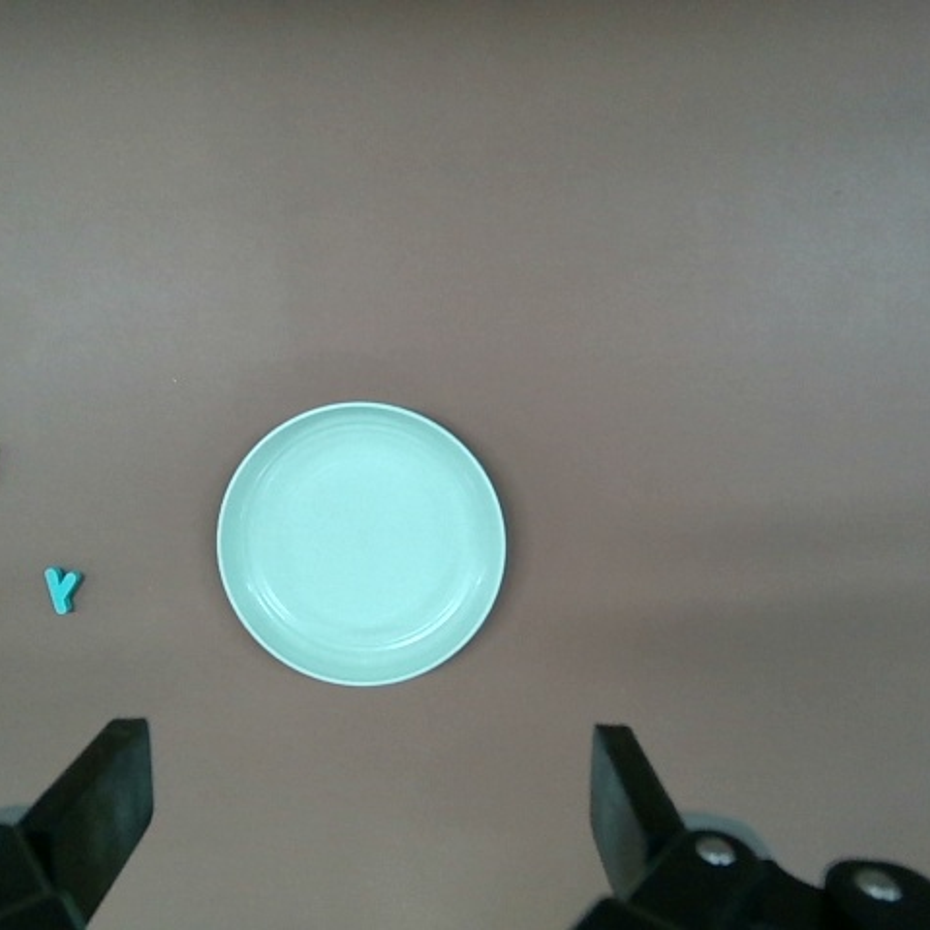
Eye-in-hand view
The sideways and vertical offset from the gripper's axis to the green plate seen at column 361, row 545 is 33 mm left and 38 mm down.
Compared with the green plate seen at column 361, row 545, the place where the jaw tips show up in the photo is lower.
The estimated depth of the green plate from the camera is 536 mm.
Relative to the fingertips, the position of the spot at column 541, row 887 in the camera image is lower.
